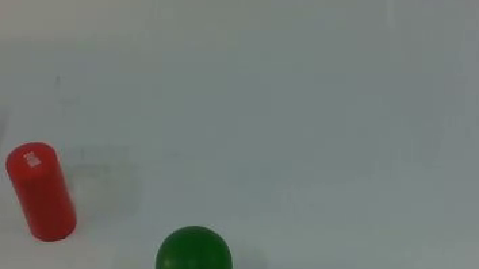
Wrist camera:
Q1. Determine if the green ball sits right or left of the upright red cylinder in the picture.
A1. right

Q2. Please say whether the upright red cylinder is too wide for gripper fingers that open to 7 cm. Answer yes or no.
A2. no

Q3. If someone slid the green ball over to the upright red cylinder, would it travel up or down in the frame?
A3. up

